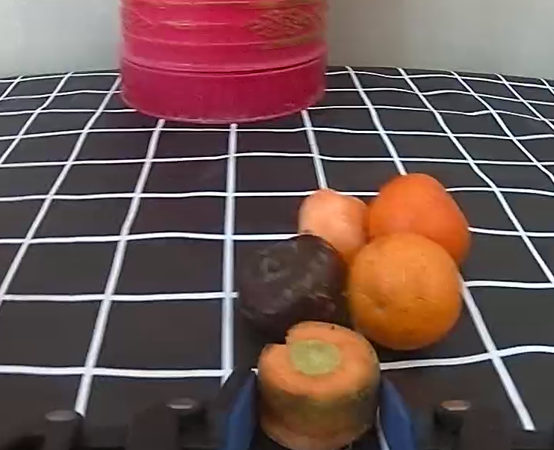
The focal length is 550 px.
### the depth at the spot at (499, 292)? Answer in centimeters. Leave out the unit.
20.7

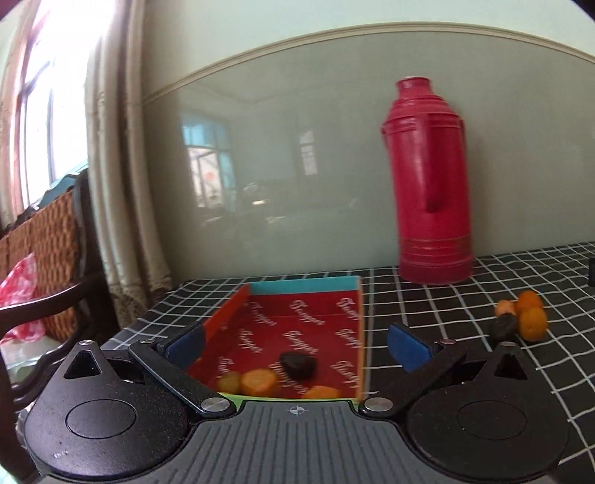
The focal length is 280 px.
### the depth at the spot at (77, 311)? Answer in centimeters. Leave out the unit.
59.3

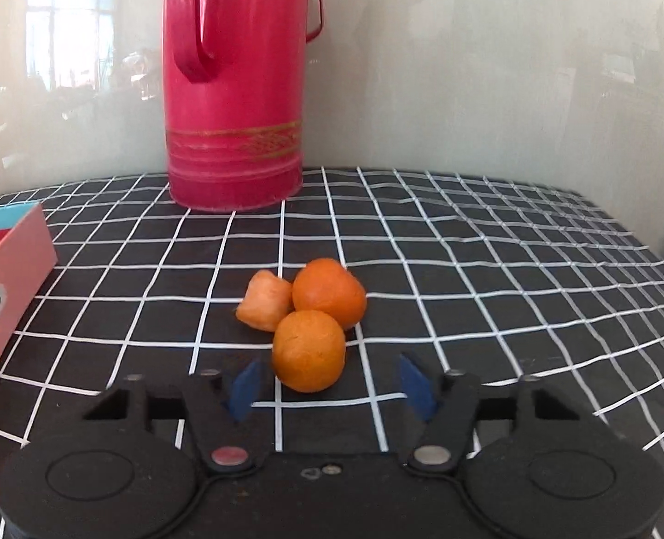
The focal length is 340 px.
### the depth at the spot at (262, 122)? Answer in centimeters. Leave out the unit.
27.7

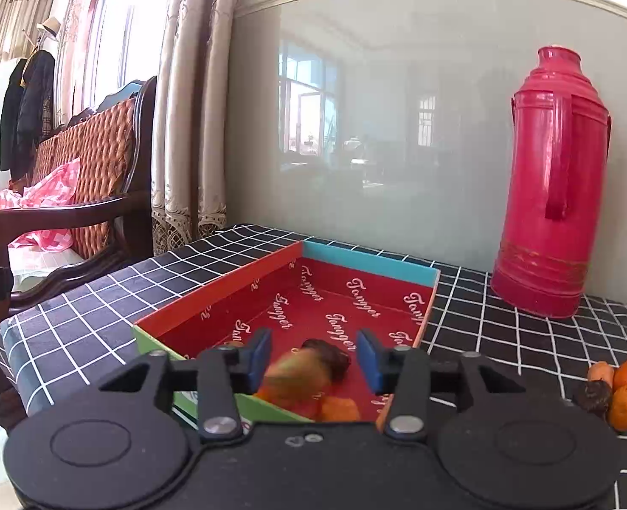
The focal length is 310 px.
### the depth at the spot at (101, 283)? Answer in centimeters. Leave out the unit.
35.0

